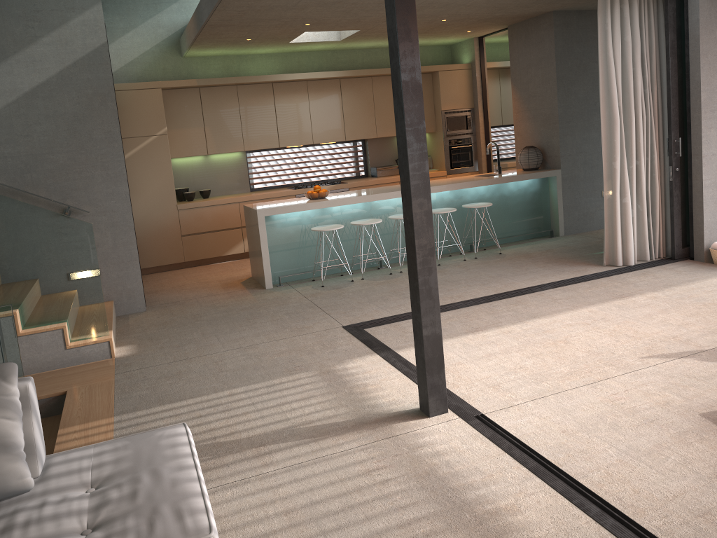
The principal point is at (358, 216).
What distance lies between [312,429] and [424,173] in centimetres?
157

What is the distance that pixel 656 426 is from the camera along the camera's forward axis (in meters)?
3.21

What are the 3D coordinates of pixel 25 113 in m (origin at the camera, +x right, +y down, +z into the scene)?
(-3.19, -1.00, 5.94)

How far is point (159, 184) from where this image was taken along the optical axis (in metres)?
8.39

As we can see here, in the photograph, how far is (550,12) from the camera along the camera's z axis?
8021 millimetres

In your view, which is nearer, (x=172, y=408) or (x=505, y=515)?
(x=505, y=515)

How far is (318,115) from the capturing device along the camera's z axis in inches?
367

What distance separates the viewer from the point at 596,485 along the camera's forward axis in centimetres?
276

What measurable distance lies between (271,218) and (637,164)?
3987 mm

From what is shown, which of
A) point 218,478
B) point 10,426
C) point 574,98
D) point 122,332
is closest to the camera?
point 10,426

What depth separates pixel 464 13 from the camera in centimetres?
757

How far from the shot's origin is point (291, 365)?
4.53 meters

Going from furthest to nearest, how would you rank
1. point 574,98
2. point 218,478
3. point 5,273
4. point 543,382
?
point 574,98 → point 5,273 → point 543,382 → point 218,478

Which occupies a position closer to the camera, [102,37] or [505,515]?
[505,515]

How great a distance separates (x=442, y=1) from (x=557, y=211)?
3.29 m

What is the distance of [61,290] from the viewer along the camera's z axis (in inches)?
196

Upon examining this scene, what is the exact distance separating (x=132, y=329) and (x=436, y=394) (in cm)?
349

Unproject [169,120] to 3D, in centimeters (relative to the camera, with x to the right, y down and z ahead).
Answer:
(-261, -134, 857)

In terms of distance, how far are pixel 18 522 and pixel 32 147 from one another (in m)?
4.65

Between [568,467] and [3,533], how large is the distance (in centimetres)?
235

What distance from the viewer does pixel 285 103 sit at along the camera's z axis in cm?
913

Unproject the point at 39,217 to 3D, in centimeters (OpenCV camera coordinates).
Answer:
(-251, 0, 487)

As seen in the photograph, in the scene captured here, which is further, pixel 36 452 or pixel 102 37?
pixel 102 37
